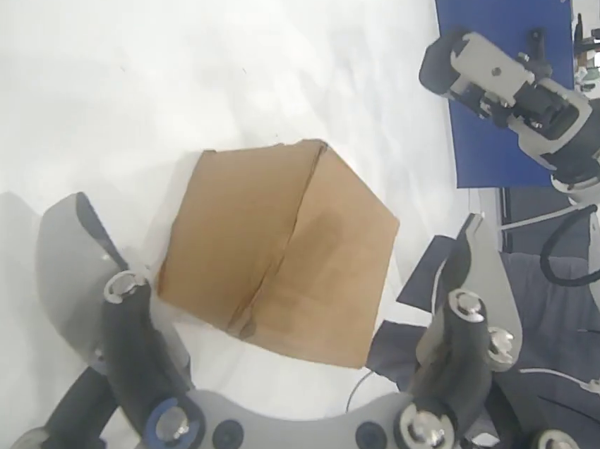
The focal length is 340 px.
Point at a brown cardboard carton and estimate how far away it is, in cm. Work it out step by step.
Position in the image: (281, 244)
Endpoints: (255, 343), (308, 140)
Apparent size = √((308 − 255)² + (343 − 140)²) = 210 px
Physical size ≈ 8.3 cm
Depth = focal length × physical size ÷ apparent size = 340 × 8.3 ÷ 210 = 13.4 cm
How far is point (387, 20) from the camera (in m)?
0.386
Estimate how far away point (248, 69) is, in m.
0.217
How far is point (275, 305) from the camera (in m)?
0.126
